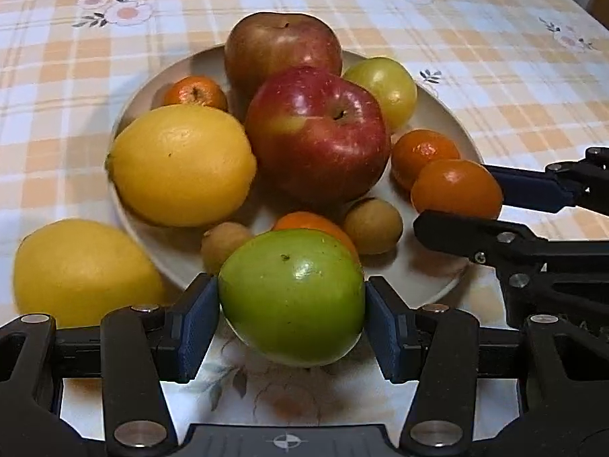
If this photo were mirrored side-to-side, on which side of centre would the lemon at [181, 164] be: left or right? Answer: right
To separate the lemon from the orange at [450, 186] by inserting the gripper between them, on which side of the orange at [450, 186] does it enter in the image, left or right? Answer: left
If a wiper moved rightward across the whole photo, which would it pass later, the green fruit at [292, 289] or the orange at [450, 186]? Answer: the orange
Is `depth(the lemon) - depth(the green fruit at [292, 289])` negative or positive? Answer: positive
